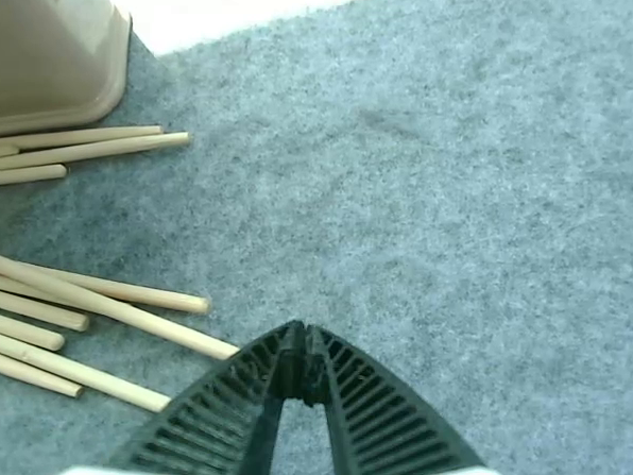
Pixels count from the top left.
i need the depth for the loose chopsticks @ <90, 297> 17.0cm
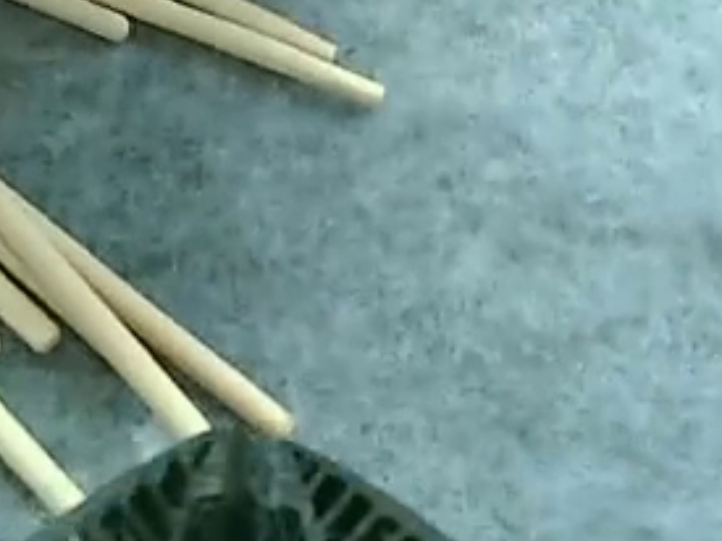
i need the depth for point <445, 14> 25.1cm
